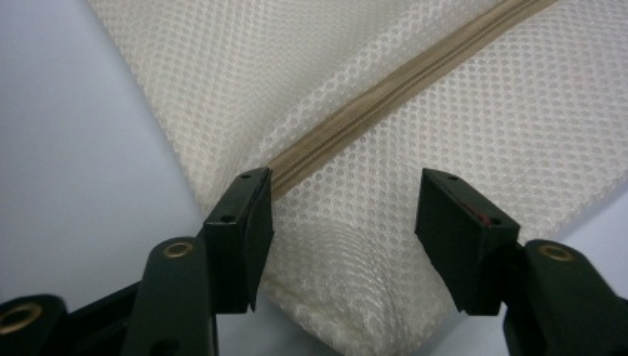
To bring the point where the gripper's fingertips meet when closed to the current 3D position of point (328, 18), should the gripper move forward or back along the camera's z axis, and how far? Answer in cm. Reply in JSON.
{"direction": "forward", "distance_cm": 5.4}

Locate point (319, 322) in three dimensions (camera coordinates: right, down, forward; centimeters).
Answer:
(0.1, 3.9, 8.8)

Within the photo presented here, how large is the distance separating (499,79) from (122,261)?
16.8 cm

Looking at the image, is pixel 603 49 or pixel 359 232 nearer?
pixel 359 232

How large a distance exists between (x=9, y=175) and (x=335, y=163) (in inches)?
5.01

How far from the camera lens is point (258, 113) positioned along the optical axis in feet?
0.418

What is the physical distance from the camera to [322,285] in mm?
92

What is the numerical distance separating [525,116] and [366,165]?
0.069 meters

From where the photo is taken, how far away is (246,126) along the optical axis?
125mm

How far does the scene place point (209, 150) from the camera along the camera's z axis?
4.70 inches

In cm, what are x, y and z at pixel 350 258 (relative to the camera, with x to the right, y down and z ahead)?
(1.1, 2.4, 9.7)

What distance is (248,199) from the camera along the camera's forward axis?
0.258 ft

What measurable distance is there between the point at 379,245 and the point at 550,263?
0.048 m

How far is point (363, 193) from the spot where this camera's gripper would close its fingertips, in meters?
0.008

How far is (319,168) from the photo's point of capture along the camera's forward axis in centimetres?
11.7

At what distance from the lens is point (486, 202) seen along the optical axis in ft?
0.250

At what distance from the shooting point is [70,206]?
0.122 m

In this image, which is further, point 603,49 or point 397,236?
point 603,49

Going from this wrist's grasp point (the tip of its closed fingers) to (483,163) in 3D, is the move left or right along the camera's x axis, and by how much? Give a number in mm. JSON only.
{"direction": "right", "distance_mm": 54}

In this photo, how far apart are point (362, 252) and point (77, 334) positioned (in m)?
0.071

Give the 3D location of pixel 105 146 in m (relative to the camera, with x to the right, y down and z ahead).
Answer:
(-0.086, -0.013, 0.132)

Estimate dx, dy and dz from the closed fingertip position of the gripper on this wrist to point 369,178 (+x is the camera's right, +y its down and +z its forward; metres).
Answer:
(0.010, -0.007, 0.001)

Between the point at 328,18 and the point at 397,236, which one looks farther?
the point at 328,18

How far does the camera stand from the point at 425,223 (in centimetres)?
9.1

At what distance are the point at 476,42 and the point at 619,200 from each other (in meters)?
0.088
